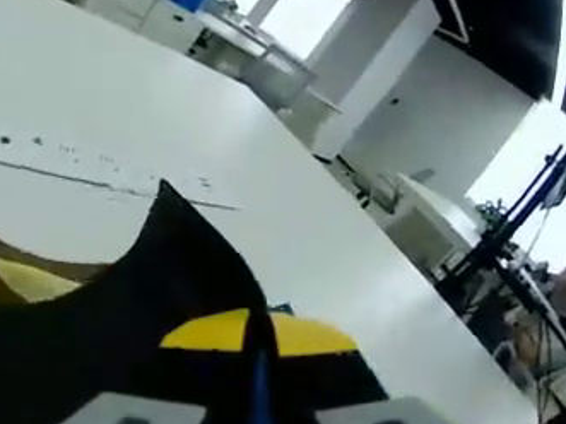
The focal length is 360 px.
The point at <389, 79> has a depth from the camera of 450.3 cm.
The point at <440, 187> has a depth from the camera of 471.2 cm.
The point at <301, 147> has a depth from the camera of 90.2 cm.
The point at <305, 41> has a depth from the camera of 549.6 cm.
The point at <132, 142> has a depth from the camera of 37.4 cm.
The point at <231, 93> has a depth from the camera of 88.7 cm.
